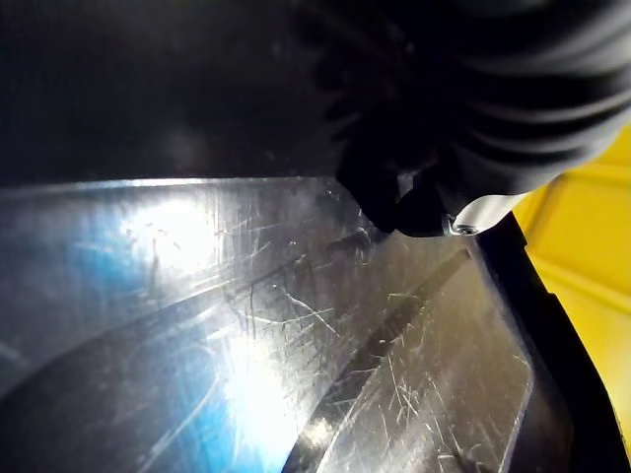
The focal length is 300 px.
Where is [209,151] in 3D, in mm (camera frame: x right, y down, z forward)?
(-25, -21, 68)

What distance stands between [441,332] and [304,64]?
12.7cm

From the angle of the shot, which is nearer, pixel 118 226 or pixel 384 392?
pixel 118 226

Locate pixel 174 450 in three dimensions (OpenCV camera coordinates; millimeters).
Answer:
(-32, 45, 66)

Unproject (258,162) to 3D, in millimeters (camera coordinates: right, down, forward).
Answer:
(-16, -22, 77)

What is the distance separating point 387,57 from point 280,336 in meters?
0.078

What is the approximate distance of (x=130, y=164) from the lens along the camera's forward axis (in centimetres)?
6.1

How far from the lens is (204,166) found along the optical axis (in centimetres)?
6.9

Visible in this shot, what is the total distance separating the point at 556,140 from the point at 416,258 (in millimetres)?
81

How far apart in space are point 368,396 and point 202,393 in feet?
0.191

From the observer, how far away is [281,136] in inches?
3.02

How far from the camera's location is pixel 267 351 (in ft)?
0.261

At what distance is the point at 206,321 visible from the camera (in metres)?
0.070

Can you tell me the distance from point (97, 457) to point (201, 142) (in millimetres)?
66

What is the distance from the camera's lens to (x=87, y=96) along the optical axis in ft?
0.169

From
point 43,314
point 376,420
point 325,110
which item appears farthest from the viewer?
point 376,420

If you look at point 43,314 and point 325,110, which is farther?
point 325,110

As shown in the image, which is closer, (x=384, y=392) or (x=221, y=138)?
(x=221, y=138)

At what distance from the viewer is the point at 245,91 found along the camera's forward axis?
2.53 inches

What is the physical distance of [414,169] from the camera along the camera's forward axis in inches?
3.81

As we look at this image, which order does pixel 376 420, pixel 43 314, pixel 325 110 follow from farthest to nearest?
pixel 376 420
pixel 325 110
pixel 43 314

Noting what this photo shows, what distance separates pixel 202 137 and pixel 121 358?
48 millimetres

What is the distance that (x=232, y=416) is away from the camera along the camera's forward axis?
0.073 metres
